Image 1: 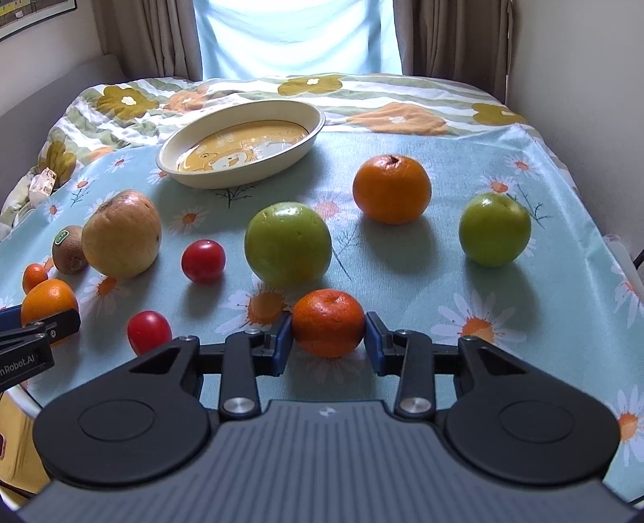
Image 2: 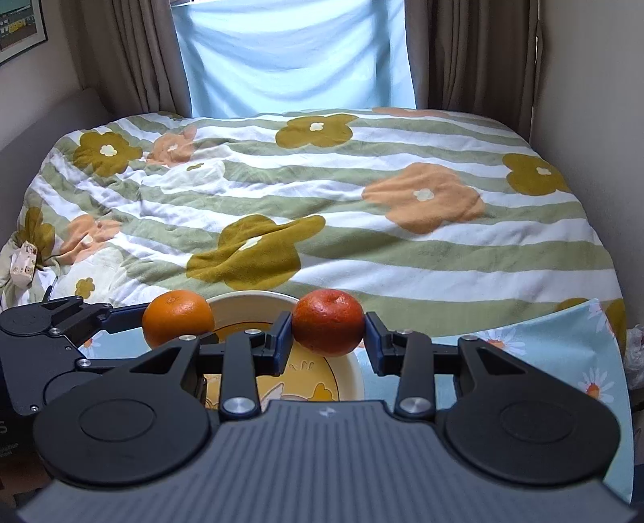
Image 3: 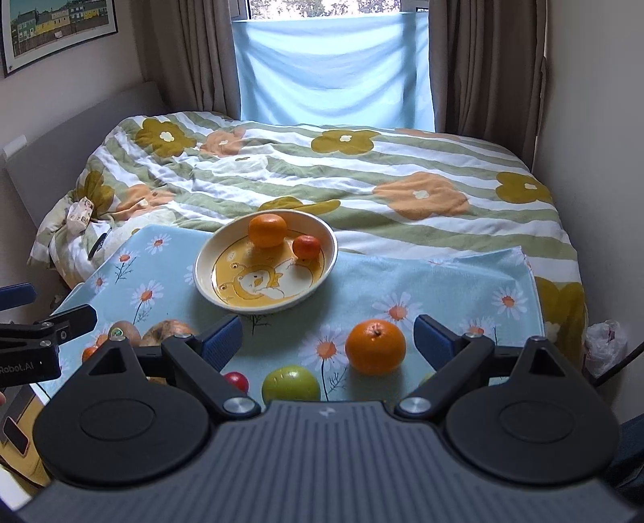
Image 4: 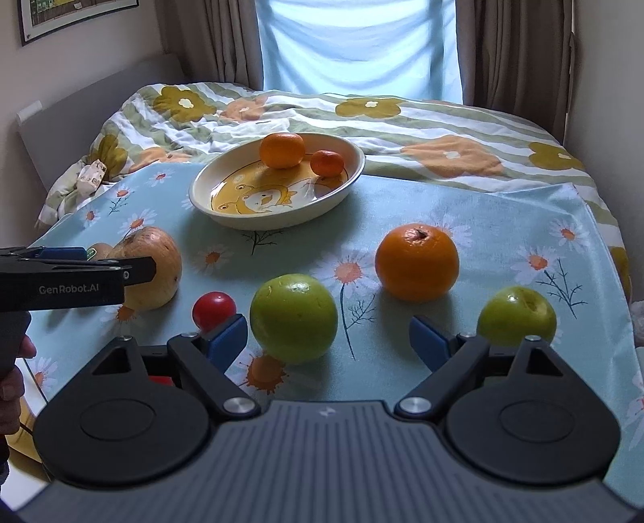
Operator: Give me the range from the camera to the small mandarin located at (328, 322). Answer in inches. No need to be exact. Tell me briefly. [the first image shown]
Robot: Close to 5 in.
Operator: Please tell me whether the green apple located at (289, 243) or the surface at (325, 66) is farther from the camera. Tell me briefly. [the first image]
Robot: My answer is the surface at (325, 66).
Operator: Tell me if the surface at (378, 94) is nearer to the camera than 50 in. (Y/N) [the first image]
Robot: Y
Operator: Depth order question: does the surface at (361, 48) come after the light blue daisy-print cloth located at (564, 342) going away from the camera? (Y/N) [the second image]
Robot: Y
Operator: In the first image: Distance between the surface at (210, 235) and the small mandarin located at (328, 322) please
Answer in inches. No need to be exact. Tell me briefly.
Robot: That's roughly 6 in.
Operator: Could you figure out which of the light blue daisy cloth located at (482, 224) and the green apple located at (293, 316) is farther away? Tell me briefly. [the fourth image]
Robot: The light blue daisy cloth, I'd say.
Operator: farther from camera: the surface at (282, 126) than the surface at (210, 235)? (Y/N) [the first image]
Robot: Y
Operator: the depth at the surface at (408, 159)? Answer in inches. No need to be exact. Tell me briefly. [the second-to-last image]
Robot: I'd say 41 in.
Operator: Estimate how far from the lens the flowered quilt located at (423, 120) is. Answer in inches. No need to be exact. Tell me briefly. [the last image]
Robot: It's 37 in away.
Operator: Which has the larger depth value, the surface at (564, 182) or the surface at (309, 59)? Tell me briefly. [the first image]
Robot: The surface at (309, 59) is the farther one.
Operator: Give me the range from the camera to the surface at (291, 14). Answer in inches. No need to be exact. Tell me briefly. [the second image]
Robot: It's about 41 in away.
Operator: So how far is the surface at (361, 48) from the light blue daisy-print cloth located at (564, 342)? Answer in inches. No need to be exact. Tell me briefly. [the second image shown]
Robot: Just about 54 in.
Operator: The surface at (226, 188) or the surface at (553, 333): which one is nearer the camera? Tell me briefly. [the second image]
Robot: the surface at (553, 333)
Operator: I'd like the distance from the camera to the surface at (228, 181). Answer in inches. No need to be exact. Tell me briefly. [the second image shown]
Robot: It's roughly 33 in from the lens.
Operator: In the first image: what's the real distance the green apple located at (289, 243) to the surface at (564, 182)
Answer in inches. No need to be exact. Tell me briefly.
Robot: Close to 12 in.
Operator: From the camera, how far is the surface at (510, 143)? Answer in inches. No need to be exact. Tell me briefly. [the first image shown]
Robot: That's 13 in.
